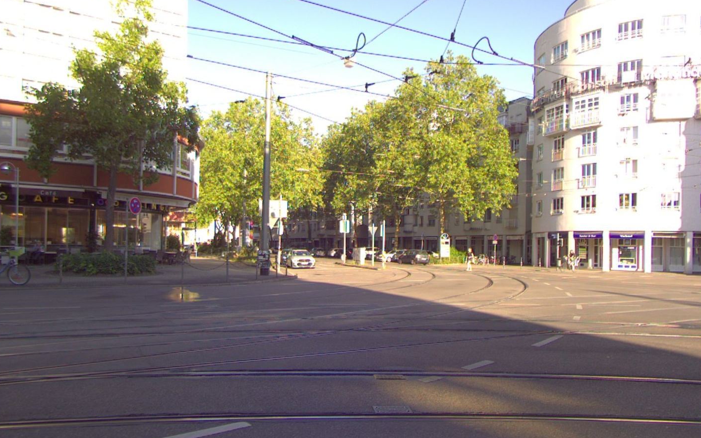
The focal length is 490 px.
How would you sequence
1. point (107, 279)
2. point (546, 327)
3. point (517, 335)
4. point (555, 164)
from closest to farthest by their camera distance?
point (517, 335) → point (546, 327) → point (107, 279) → point (555, 164)

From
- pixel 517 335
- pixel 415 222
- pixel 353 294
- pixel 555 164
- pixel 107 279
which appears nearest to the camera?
pixel 517 335

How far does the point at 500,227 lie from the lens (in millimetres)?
63048

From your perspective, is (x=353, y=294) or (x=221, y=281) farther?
(x=221, y=281)

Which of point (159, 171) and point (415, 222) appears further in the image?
point (415, 222)

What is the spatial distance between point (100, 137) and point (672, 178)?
43877mm

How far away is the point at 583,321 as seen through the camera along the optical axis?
9.86 metres

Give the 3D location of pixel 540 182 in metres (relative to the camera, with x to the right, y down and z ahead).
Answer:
(18.96, -3.50, 50.52)

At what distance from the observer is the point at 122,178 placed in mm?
25787

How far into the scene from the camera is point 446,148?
150ft

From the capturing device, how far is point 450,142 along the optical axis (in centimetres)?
4616

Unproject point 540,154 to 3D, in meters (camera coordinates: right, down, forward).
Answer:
(19.04, -6.13, 50.63)

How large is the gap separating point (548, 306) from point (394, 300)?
3774mm

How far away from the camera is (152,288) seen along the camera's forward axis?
14.9 meters

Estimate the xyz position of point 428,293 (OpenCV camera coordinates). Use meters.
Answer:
(2.34, 2.16, 14.83)

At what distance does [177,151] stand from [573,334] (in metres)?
26.1

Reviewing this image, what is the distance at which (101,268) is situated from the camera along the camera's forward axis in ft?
65.1

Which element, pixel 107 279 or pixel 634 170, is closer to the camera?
pixel 107 279

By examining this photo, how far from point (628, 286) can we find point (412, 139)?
117 feet

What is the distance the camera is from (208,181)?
47806 millimetres

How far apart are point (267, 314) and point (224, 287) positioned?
22.3 feet

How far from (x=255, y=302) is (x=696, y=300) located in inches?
514

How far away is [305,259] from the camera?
36.6 meters
